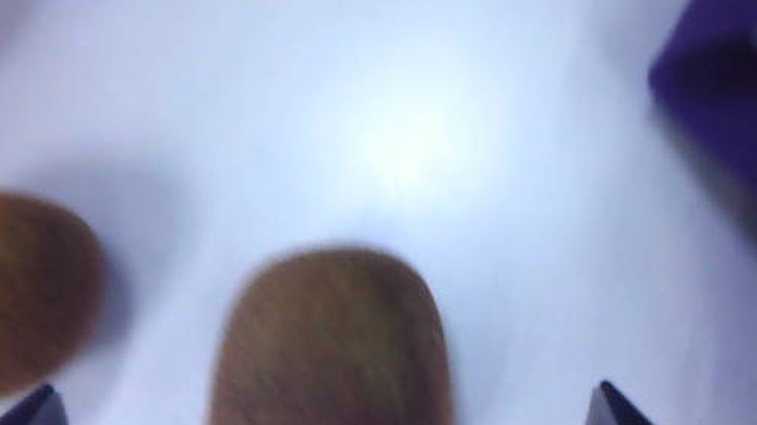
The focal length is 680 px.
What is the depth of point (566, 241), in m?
0.205
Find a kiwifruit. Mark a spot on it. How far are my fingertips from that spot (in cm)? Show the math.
Where the fingertips would meet: pixel (327, 394), depth: about 9.6 cm
Kiwifruit: pixel (330, 397), depth: about 15.1 cm
Ahead = object depth - fingertip depth = 15.1 - 9.6 = 5.5 cm
Right of the fingertips: about -0.4 cm
Down from the fingertips: about 2.2 cm
Distance = sqrt(ahead^2 + right^2 + down^2) = sqrt(5.5^2 + (-0.4)^2 + 2.2^2) = 5.9 cm
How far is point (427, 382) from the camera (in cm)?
15.7
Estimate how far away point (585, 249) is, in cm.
20.3
